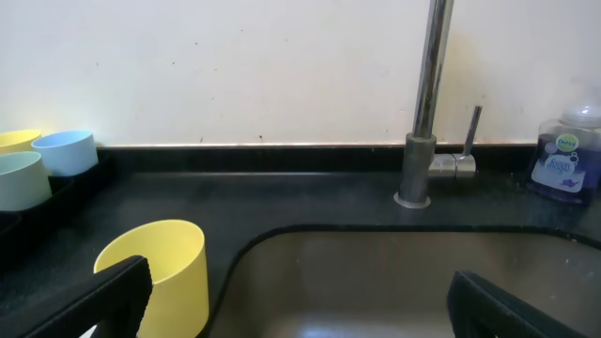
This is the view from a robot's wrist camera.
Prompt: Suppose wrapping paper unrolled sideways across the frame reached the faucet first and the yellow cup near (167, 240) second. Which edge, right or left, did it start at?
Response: right

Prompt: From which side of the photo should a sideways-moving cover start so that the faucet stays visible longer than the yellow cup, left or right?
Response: left

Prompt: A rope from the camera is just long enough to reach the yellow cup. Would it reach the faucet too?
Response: no

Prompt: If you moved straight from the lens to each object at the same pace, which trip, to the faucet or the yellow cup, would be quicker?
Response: the yellow cup

